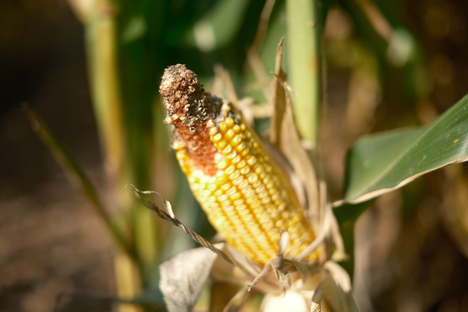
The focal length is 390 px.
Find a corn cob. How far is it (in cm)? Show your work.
Pixel: (231, 170)
Edges: (165, 69), (309, 259)
Apparent span = √((309 - 165)² + (259 - 69)²) = 238 px
Actual span ≈ 14.8 cm
Distance from the camera = focal length · actual span / apparent span = 390 · 14.8 / 238 = 24.3 cm
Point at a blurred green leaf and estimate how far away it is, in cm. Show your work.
Pixel: (75, 174)
Edges: (24, 105), (131, 254)
Apparent span = √((131 - 24)² + (254 - 105)²) = 183 px
Actual span ≈ 16.3 cm
Distance from the camera = focal length · actual span / apparent span = 390 · 16.3 / 183 = 34.7 cm
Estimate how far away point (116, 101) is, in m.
0.369
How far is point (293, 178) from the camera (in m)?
0.298
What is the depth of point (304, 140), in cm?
28.8
